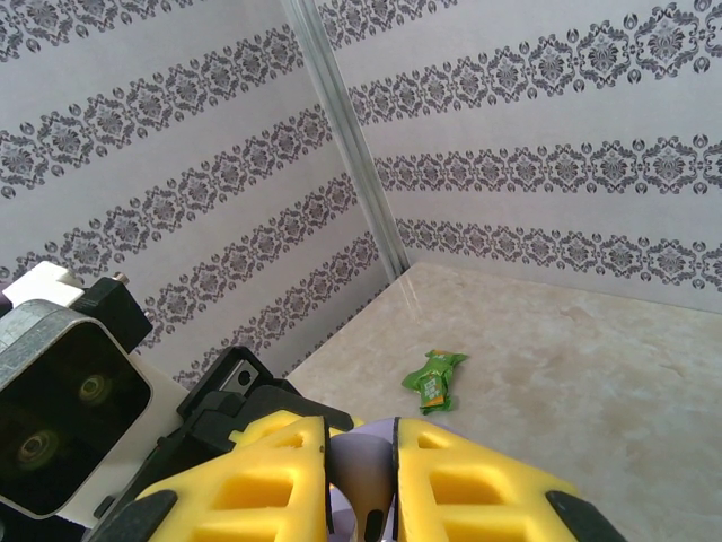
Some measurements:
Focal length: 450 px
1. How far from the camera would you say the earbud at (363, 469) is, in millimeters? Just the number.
91
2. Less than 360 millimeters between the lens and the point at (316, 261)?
no
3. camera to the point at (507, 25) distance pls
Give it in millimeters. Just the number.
544
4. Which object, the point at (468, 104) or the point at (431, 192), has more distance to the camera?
point at (431, 192)
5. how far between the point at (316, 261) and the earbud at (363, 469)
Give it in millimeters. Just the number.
771
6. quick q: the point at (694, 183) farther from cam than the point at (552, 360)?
no
